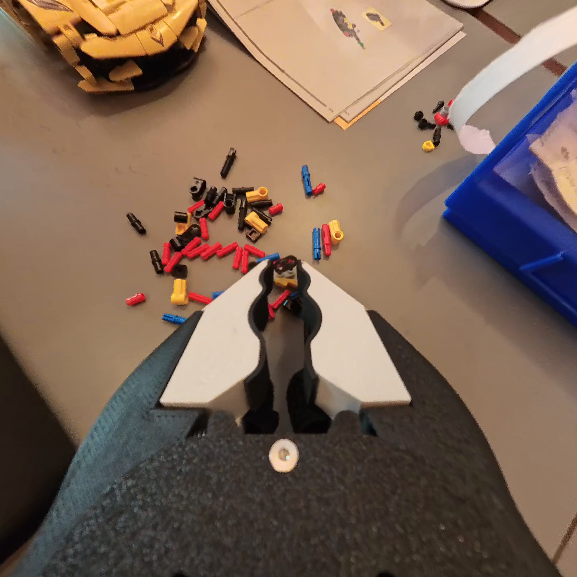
Prompt: As seen in the photo, which lies farther from the camera: the surface at (80, 427) or the surface at (82, 55)?
Response: The surface at (82, 55) is further away.

Prompt: Need the farther of the surface at (439, 122) and the surface at (307, 446) from the camera.
Response: The surface at (439, 122) is the farther one.

Prompt: Looking at this photo, what's the depth of the surface at (328, 182)? A rough figure will do.
Response: 19 centimetres from the camera.

Prompt: i need the depth for the surface at (168, 145)
A rough figure will do.
Response: 19 centimetres from the camera.

Prompt: How far into the scene is the surface at (494, 352), counting from the camera? A rough figure will do.
Response: Roughly 16 centimetres.

